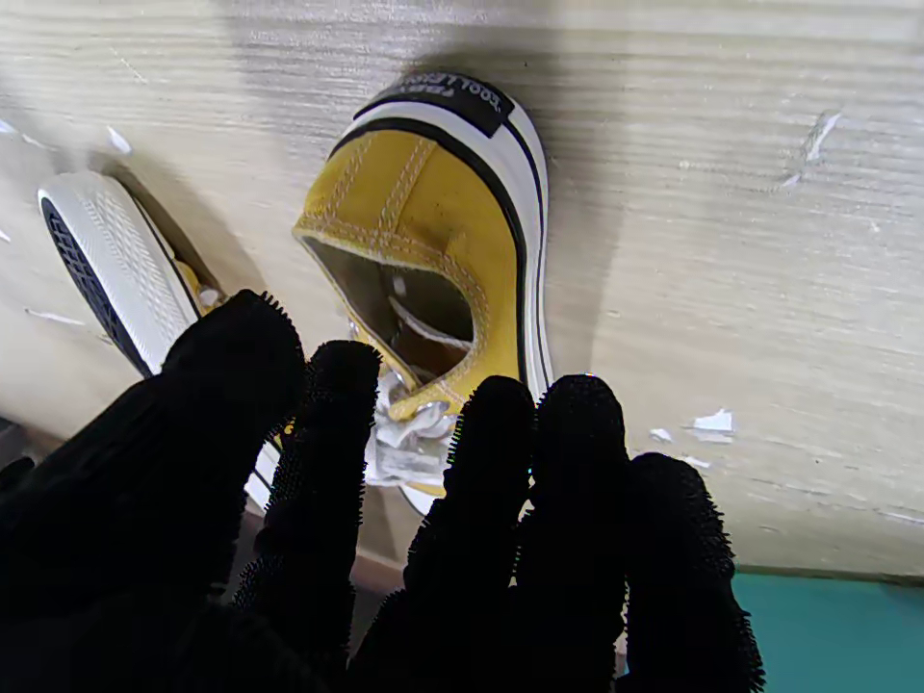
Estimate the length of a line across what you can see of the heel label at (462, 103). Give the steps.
Physical size ~ 3.5 cm
Opposite edges: (382, 91), (511, 111)
Size in pixels = sqrt((511 - 382)**2 + (111 - 91)**2) = 131 px
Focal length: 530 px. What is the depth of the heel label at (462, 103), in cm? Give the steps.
Distance from the camera = focal length * physical size / size in pixels = 530 * 3.5 / 131 = 14.2 cm
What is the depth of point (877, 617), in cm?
24.5
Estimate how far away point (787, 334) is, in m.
0.177
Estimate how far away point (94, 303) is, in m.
0.265
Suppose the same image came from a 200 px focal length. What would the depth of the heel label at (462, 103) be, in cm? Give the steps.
Distance from the camera = focal length * physical size / size in pixels = 200 * 3.5 / 131 = 5.3 cm
